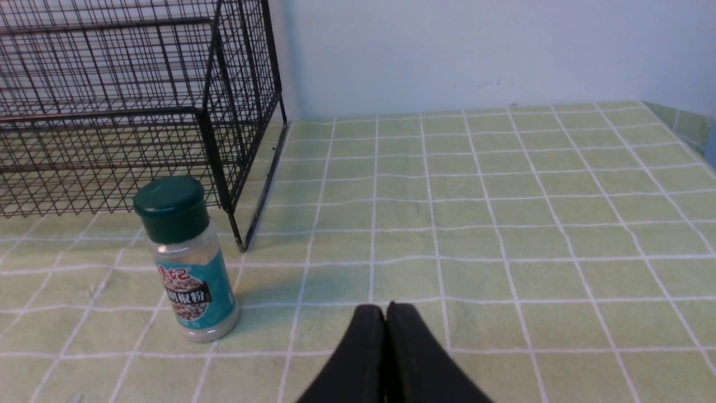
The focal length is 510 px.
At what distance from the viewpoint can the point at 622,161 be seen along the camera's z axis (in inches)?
18.83

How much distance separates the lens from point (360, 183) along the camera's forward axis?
468 millimetres

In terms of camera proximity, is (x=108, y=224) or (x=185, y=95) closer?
(x=108, y=224)

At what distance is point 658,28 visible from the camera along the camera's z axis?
54.3 centimetres

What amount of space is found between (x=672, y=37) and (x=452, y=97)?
0.788ft

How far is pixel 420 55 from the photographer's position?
0.556 m

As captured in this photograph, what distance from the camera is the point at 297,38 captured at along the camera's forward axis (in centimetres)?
54.3

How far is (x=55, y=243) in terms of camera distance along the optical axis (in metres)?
0.419

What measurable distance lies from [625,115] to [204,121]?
1.493 ft

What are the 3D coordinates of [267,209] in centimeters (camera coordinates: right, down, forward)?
(-8.9, -0.1, 44.4)

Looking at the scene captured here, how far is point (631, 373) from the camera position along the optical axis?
0.286 m

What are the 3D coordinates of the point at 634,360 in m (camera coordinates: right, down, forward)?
(0.153, 0.086, 0.294)

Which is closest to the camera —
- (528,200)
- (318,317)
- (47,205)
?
(318,317)

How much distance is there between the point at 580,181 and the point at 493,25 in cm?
19.9

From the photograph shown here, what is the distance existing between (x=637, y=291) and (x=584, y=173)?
154mm

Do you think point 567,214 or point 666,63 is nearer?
point 567,214

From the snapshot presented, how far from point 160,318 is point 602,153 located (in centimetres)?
41.5

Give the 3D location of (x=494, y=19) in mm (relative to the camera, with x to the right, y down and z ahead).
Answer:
(132, -201, 537)

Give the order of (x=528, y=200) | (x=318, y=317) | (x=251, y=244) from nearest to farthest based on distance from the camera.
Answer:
(x=318, y=317) → (x=251, y=244) → (x=528, y=200)

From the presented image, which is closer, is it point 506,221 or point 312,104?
point 506,221

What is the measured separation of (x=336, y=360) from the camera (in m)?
0.089

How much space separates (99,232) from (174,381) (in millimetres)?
189

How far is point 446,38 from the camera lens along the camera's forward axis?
1.795 ft
